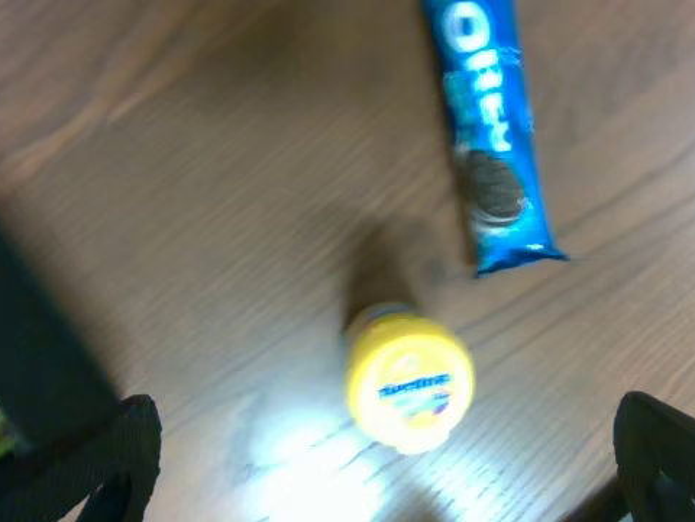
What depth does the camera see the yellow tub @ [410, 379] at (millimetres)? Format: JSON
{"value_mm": 203}
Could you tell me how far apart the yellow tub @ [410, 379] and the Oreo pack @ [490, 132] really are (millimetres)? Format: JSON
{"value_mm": 142}
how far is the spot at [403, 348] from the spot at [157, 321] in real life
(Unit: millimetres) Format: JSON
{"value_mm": 164}
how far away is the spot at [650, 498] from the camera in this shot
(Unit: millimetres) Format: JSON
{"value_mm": 77}
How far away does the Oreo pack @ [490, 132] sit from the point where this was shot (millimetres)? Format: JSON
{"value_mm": 253}
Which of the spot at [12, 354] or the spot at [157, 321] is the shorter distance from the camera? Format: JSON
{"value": "spot at [12, 354]"}
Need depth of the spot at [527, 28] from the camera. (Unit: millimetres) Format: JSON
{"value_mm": 292}
